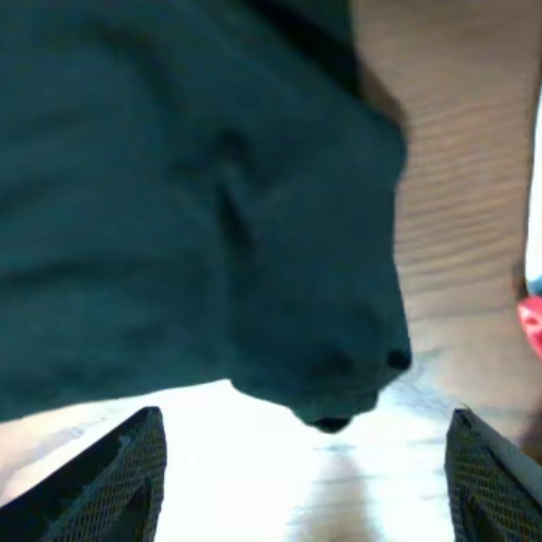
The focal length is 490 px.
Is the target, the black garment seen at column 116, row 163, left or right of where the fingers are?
It's left for the black garment seen at column 116, row 163.
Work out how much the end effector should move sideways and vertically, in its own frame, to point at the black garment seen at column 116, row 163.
You'd move 0.084 metres to the left and 0.025 metres up.
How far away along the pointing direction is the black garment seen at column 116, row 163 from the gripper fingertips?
Close to 0.139 metres.
